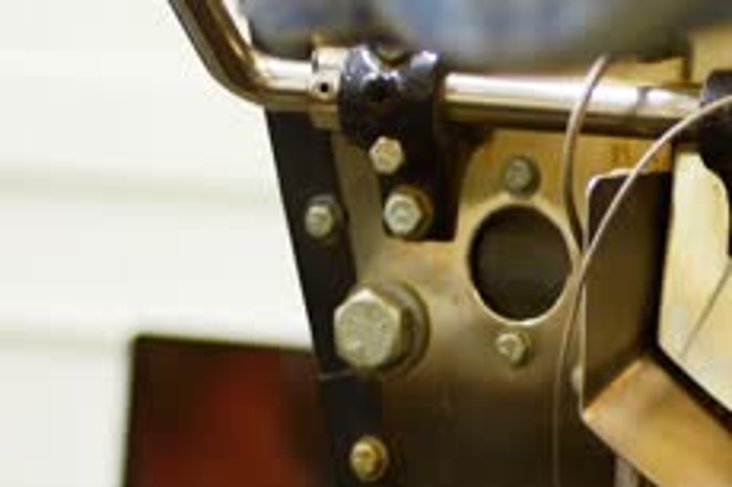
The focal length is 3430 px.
### Does the metal bolt at <380, 329> surpass 1 cm in width?
(A) Yes
(B) No
(A) Yes

### dist the thin wire at <558, 482> to the metal bolt at <380, 329>?
(A) 4 cm
(B) 9 cm
(B) 9 cm

### Looking at this photo, what's the depth of the thin wire at <558, 482>?
(A) 132 cm
(B) 40 cm
(C) 73 cm
(D) 238 cm
(A) 132 cm

### How far is the metal bolt at <380, 329> from where the picture was taken?
(A) 131 cm
(B) 66 cm
(A) 131 cm

